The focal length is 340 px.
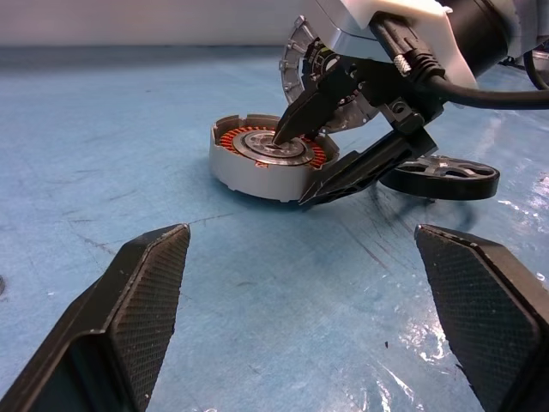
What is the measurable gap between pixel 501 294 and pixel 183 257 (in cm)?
8.1

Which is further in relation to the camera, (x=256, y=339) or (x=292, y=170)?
(x=292, y=170)

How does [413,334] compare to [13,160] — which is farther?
[13,160]

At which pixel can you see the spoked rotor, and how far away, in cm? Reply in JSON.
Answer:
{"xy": [439, 182], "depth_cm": 22.9}

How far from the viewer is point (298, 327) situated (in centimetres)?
15.6

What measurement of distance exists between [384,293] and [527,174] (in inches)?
10.92

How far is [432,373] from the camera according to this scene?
14.5cm

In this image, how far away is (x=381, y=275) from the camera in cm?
19.1

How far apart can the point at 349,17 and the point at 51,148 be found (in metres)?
0.25

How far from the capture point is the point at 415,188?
0.24 metres

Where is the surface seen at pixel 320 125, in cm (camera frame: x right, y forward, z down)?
(3.3, 24.0, -5.8)

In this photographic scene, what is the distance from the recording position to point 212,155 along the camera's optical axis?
23.5 cm

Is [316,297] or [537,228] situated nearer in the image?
[316,297]

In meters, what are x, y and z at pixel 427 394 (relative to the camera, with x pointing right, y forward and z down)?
(0.063, 0.137, 0.077)

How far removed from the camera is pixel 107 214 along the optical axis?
0.676 feet

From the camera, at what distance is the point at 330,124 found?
0.24 m

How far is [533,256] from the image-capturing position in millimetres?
225

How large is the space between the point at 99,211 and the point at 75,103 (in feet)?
0.67
